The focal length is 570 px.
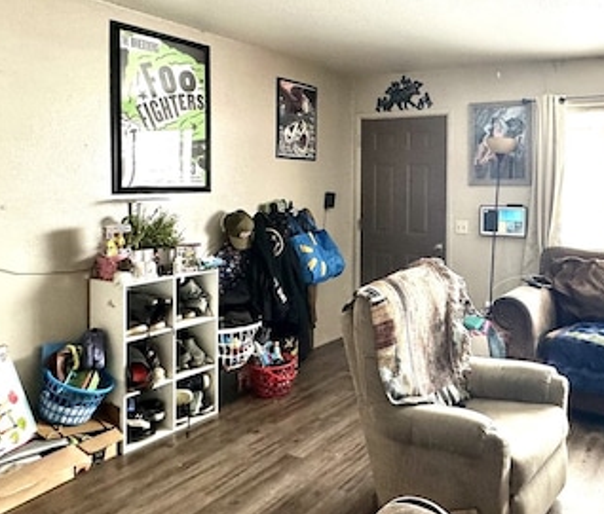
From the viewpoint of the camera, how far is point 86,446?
3.09m

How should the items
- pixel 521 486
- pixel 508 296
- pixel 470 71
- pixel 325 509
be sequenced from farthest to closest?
pixel 470 71
pixel 508 296
pixel 325 509
pixel 521 486

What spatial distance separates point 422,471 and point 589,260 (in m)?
2.49

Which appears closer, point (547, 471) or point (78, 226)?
point (547, 471)

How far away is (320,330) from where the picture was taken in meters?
5.19

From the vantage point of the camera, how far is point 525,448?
2.22 meters

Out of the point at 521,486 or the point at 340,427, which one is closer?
the point at 521,486

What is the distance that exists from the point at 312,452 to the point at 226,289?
4.40 ft

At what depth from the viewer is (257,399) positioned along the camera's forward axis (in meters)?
4.03

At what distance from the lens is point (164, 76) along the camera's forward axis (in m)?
3.62

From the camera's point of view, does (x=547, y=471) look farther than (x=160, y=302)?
No

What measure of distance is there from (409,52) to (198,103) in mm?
1671

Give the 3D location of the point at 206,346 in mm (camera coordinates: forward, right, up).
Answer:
(3773, -592, -548)

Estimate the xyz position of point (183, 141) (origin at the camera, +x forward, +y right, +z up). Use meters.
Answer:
(3.76, -0.77, 0.78)

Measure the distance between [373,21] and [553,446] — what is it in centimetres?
256

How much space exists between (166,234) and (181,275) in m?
0.27

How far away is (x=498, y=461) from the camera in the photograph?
210 centimetres

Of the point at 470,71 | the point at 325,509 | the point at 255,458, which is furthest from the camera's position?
the point at 470,71

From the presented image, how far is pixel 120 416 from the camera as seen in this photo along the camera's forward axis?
3.24 m

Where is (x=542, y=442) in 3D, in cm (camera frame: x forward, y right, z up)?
(230, 97, -74)

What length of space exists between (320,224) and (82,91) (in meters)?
2.42

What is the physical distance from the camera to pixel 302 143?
4804 mm

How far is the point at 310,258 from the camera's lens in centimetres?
430
